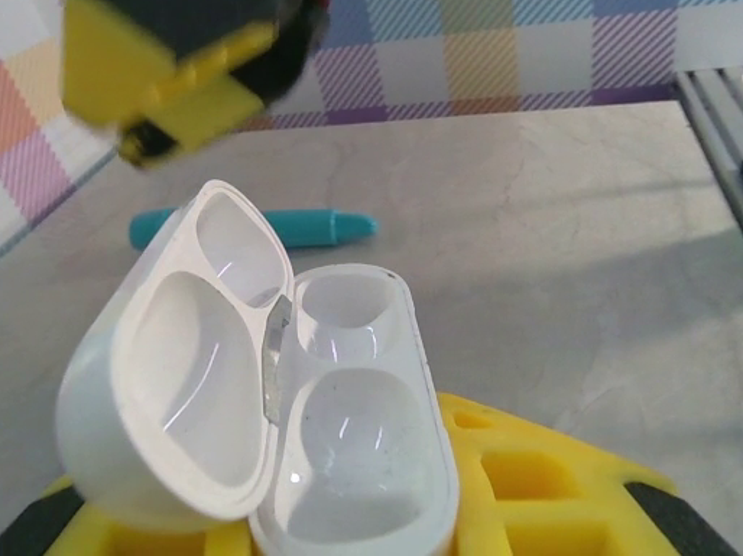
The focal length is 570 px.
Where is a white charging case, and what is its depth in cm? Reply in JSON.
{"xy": [234, 389], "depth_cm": 6.7}
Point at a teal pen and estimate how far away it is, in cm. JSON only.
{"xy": [298, 227], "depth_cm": 50.0}
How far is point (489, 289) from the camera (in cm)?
42.4
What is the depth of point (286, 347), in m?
0.08
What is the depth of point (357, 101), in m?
0.79
